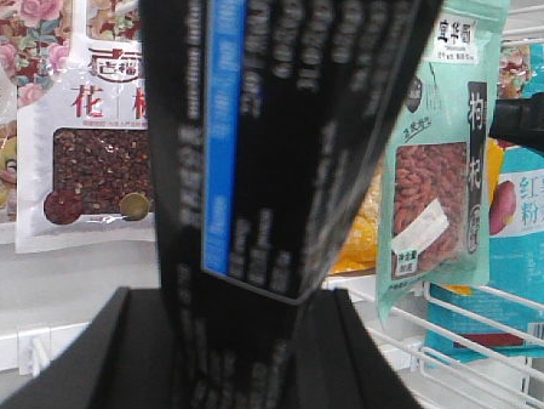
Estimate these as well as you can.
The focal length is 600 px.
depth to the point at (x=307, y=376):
9.0 centimetres.
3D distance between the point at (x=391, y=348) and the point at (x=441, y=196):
44.8 centimetres.
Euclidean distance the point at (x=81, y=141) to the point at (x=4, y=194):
7.2 centimetres.
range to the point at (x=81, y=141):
42.6 centimetres.
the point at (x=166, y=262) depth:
7.5 centimetres.
